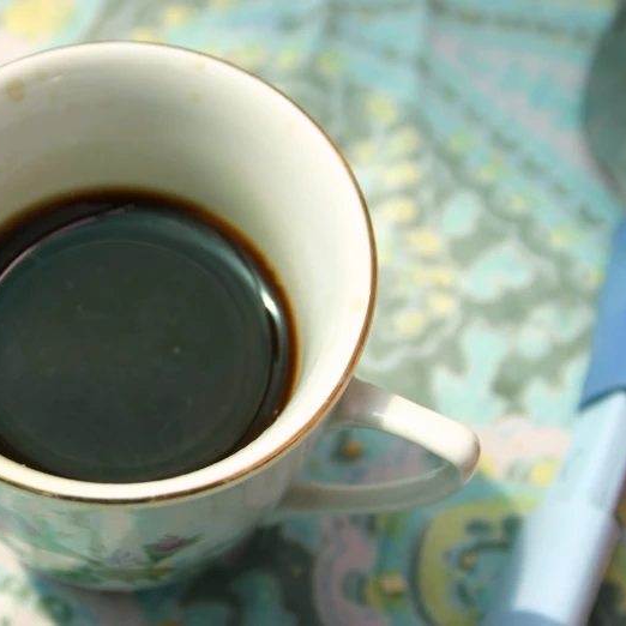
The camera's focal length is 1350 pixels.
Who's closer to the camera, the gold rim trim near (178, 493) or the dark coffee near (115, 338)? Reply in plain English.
I'd say the gold rim trim.
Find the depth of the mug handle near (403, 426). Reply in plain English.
The camera is 20.4 cm from the mug handle near (403, 426).
